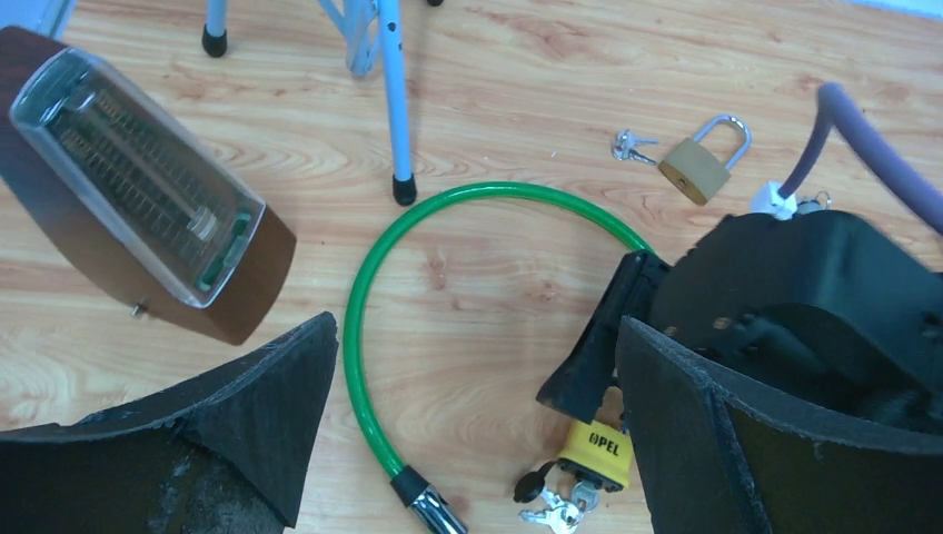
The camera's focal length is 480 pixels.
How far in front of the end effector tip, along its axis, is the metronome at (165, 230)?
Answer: around 8.6 centimetres
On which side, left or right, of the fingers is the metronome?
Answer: left
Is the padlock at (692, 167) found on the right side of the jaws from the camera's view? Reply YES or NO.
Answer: YES
